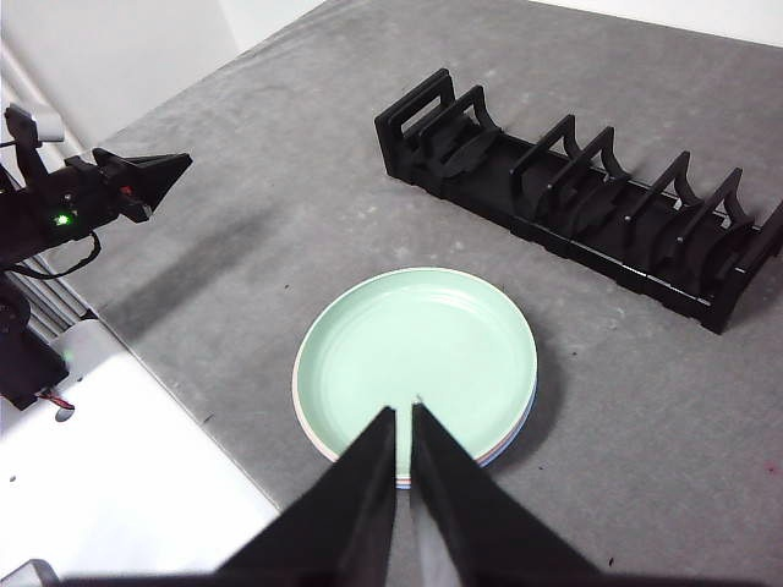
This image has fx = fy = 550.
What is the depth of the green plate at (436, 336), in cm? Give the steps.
Real size ≈ 20.1 cm
Edges: (295, 409), (532, 340)
Size in the image = √((532 - 295)² + (409 - 340)²) = 247 px
Depth = focal length × real size / size in the image = 550 × 20.1 / 247 = 44.8 cm
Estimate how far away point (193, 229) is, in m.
0.676
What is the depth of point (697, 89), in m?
0.663
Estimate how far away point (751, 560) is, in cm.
35.5
